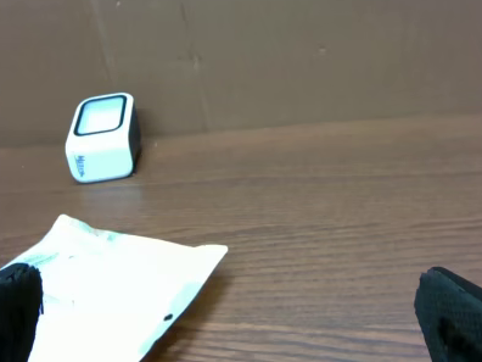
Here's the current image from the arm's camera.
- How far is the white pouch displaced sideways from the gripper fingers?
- left: 9.3 cm
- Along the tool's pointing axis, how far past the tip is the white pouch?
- roughly 18.0 cm
